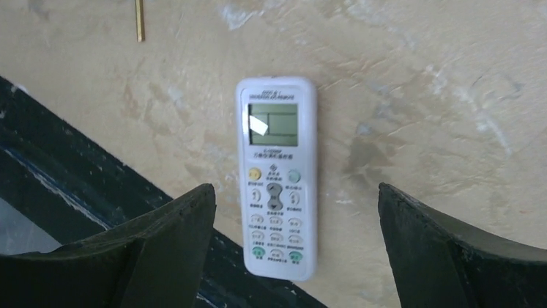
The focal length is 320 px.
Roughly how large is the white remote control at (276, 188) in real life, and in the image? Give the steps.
Actual span ≈ 13.1 cm
Opposite edges: (276, 77), (276, 278)
Apparent span = 278 - 77 = 201 px
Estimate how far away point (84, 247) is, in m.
0.07
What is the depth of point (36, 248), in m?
0.29
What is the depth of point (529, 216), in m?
0.18
